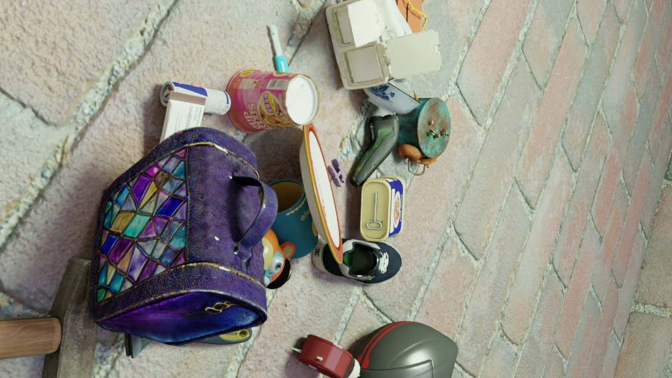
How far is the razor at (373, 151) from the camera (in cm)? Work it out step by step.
Opposite edges: (383, 115), (359, 186)
Real span across the view ≈ 13.5 cm
Span in the image = sqrt((383 - 359)^2 + (186 - 115)^2) = 75 px
Focal length ≈ 600 px
Distance = focal length * real span / span in the image = 600 * 13.5 / 75 = 108.0 cm
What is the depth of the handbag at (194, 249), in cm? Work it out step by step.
Opposite edges: (181, 131), (181, 345)
Real span across the view ≈ 23.9 cm
Span in the image = 345 - 131 = 214 px
Distance = focal length * real span / span in the image = 600 * 23.9 / 214 = 67.0 cm
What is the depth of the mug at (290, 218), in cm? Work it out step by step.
Opposite edges: (278, 180), (301, 257)
Real span across the view ≈ 12.4 cm
Span in the image = sqrt((301 - 278)^2 + (257 - 180)^2) = 80 px
Distance = focal length * real span / span in the image = 600 * 12.4 / 80 = 93.0 cm
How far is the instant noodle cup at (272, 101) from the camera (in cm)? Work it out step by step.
Opposite edges: (225, 92), (318, 92)
Real span across the view ≈ 13.1 cm
Span in the image = 318 - 225 = 93 px
Distance = focal length * real span / span in the image = 600 * 13.1 / 93 = 84.5 cm
